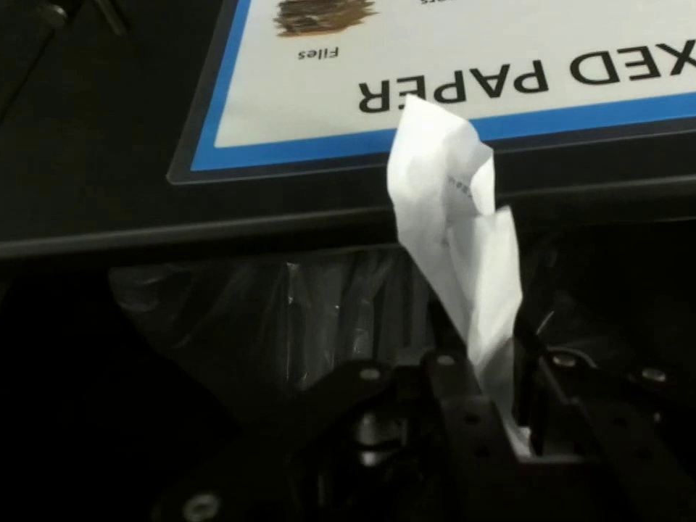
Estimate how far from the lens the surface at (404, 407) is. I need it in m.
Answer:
0.118
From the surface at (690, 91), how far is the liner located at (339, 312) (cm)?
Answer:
34.2
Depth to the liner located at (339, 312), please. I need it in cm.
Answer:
48.0
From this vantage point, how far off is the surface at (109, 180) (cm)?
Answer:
21.1
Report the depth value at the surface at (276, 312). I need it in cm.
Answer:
41.1
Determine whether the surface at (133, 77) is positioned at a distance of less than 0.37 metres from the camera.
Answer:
yep
